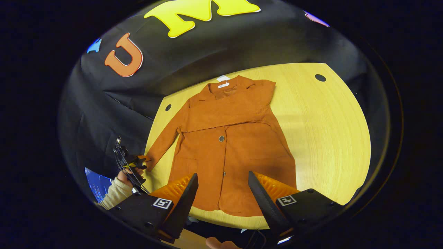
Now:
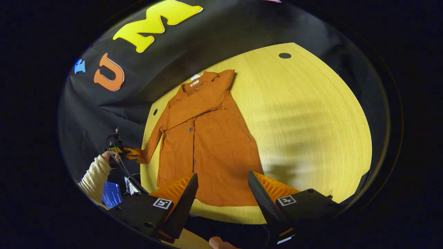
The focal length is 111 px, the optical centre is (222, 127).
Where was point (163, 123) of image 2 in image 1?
[182, 123]
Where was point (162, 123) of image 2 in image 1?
[180, 124]
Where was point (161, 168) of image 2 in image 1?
[174, 174]
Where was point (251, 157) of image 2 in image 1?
[289, 175]
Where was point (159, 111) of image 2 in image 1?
[174, 108]
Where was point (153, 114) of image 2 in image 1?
[165, 109]
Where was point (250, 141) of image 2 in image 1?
[290, 161]
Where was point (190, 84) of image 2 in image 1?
[218, 85]
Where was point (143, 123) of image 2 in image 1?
[150, 117]
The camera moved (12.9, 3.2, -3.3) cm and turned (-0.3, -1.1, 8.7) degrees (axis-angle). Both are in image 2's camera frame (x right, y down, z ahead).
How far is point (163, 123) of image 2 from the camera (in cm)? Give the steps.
In image 1: (182, 123)
Lens distortion: too large to triangulate
Estimated depth ~ 52.8 cm
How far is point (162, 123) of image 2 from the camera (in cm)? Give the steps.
In image 1: (180, 124)
Lens distortion: too large to triangulate
Estimated depth ~ 53.3 cm
